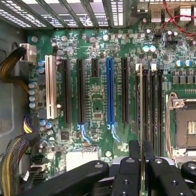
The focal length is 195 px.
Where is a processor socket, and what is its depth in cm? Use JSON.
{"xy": [192, 126], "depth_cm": 27.3}
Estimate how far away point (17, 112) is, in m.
0.251
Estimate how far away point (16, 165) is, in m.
0.194
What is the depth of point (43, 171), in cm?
27.1
